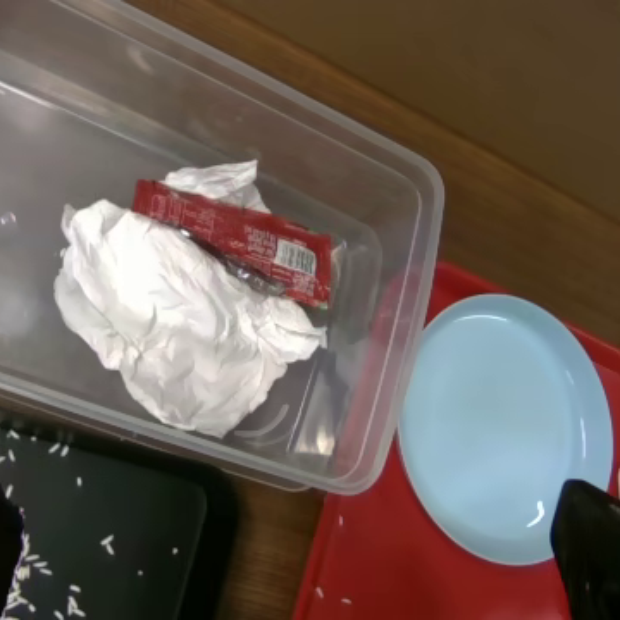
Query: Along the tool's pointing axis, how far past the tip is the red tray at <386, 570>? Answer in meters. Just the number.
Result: 0.174
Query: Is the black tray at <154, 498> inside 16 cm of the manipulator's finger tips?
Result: no
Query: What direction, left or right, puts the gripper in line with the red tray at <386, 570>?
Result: right
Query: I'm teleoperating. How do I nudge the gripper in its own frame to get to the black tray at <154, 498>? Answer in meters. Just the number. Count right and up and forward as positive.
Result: -0.075, -0.162, 0.166
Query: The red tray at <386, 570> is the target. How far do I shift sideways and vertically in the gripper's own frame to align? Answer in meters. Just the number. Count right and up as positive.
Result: 0.063, -0.230
